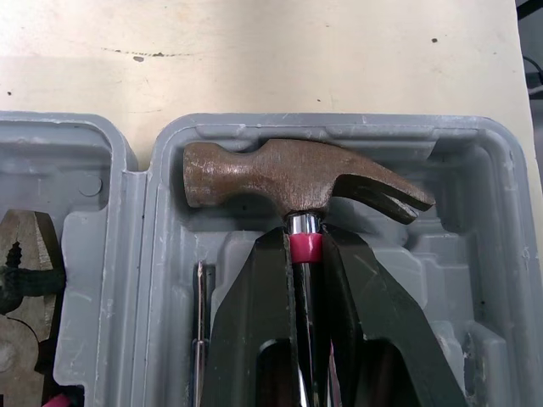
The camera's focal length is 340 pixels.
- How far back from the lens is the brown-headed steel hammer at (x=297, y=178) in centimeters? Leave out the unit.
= 9.7
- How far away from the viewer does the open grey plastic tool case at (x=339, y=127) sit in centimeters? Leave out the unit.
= 10.4
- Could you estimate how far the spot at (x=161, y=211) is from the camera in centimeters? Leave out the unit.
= 10.2
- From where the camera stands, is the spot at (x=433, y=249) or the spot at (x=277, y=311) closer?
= spot at (x=277, y=311)
